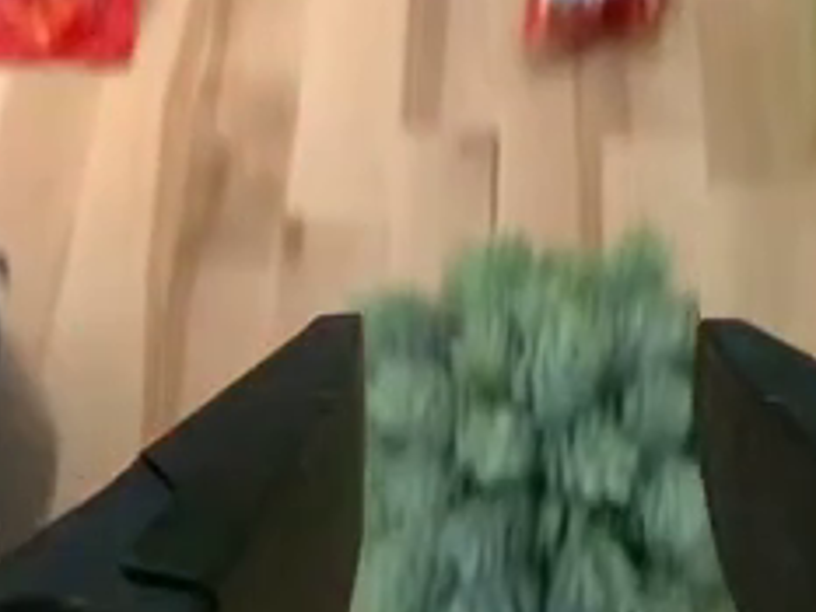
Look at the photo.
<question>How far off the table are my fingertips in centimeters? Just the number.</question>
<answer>32.0</answer>
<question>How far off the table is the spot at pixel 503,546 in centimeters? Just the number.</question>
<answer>12.2</answer>
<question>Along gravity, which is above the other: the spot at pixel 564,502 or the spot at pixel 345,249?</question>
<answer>spot at pixel 564,502</answer>
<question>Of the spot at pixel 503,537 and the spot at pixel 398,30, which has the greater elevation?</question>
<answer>spot at pixel 503,537</answer>
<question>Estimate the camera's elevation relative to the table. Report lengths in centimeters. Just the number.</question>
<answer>42.6</answer>
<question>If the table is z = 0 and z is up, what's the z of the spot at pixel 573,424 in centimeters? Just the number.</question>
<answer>13.2</answer>
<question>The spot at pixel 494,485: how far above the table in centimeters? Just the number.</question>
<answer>12.8</answer>
